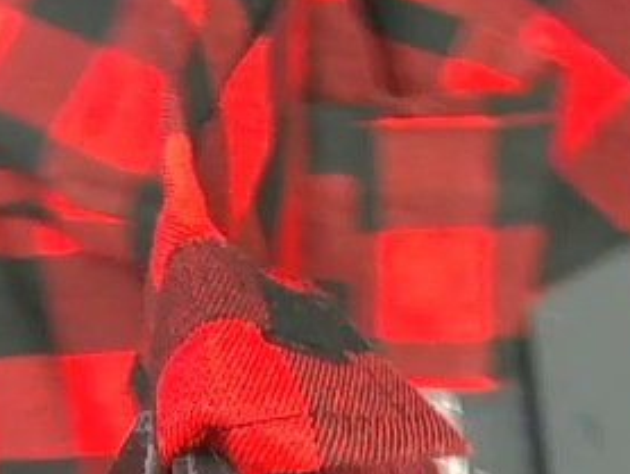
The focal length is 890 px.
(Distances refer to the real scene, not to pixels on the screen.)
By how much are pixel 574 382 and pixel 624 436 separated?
0.026 meters

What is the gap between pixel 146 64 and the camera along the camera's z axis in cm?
32.2

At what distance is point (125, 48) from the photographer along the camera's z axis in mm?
323

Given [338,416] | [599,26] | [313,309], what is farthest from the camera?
[599,26]

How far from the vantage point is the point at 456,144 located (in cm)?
31.7

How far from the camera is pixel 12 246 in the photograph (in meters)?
0.341

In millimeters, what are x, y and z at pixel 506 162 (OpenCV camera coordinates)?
(64, -25, 319)

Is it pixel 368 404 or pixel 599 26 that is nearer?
pixel 368 404

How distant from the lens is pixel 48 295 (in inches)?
13.44

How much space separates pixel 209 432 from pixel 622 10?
24.2 centimetres

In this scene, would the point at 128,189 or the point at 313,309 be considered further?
the point at 128,189

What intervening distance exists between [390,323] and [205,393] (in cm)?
20.6

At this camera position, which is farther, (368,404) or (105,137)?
(105,137)

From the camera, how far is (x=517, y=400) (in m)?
0.338

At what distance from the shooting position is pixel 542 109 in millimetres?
319

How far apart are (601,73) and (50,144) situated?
0.626 ft

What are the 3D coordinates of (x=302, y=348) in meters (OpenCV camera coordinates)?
(-0.002, 0.018, 0.142)

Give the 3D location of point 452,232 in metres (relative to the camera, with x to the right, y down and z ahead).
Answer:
(0.047, -0.001, 0.324)

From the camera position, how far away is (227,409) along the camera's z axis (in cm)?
12.4

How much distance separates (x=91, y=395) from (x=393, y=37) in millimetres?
172

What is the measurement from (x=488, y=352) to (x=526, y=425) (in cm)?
3.6

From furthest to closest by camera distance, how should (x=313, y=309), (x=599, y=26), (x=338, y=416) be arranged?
(x=599, y=26) > (x=313, y=309) > (x=338, y=416)

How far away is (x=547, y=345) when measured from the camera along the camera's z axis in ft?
1.098
